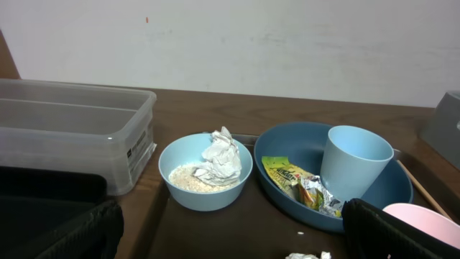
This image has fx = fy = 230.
Split the photo with one vertical cut so the blue cup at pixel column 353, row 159 and the white tissue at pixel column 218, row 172 land in different parts: is the blue cup in the left or right part?
Answer:
right
If a tool sweeps the blue cup leftward in the camera image, does the blue cup get closer to the white tissue?
Answer:
yes
